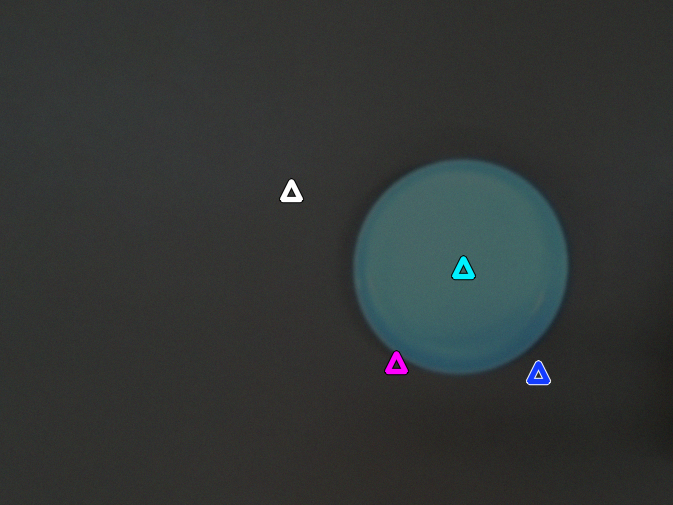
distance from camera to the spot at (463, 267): 594 mm
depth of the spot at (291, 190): 605 mm
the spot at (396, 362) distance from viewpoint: 607 mm
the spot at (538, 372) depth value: 602 mm
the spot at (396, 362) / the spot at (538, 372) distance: 130 mm
